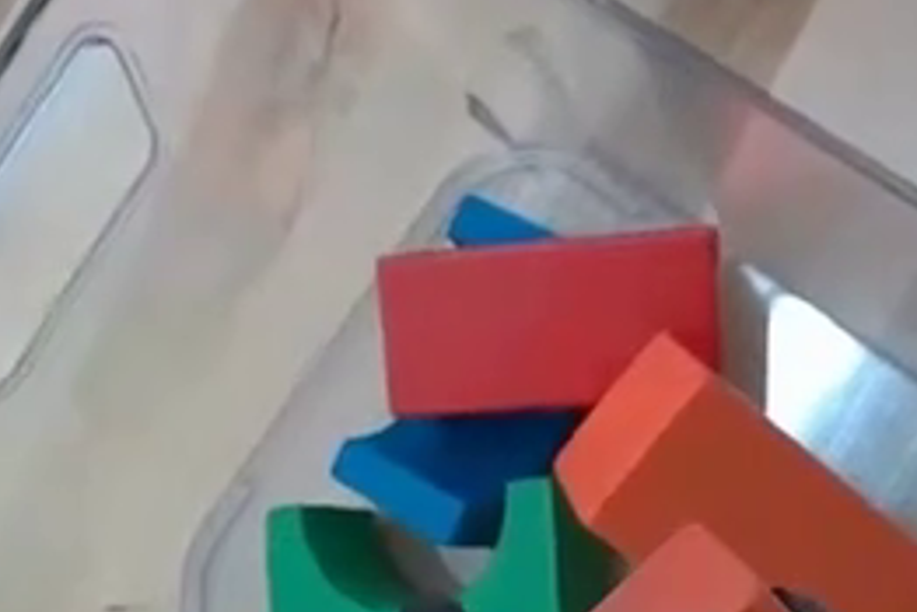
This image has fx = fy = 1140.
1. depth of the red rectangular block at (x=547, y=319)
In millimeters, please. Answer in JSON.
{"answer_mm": 203}
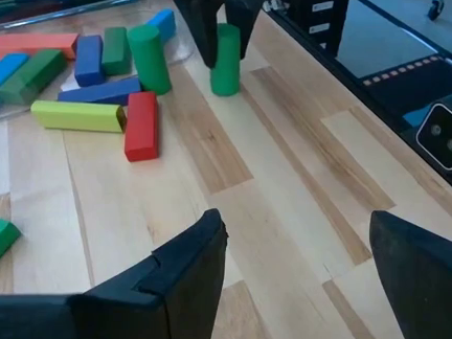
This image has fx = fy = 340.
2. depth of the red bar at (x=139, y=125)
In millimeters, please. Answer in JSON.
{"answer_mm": 292}
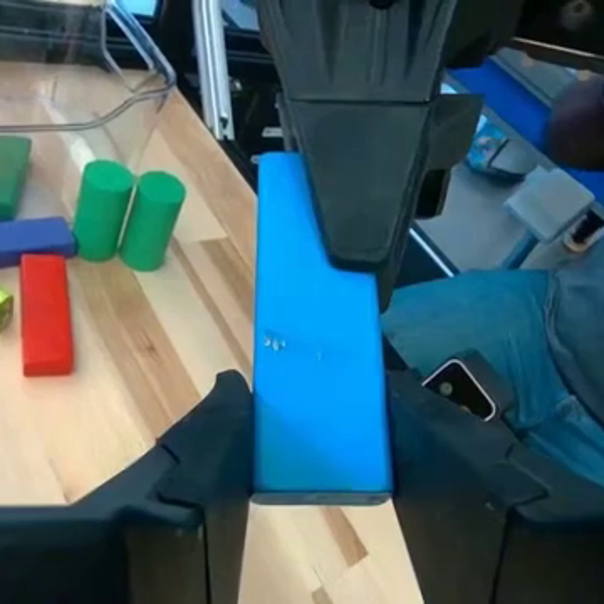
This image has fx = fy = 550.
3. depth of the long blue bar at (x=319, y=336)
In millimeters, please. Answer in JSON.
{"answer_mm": 103}
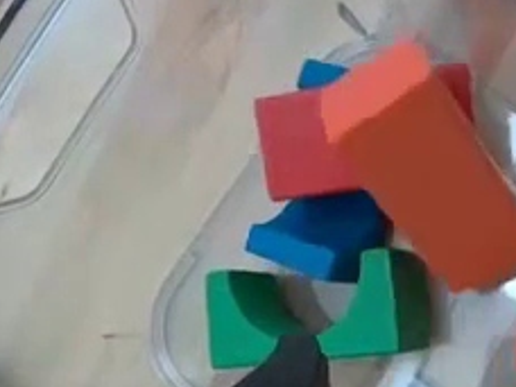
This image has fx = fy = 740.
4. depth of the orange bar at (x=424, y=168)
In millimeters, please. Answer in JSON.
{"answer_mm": 197}
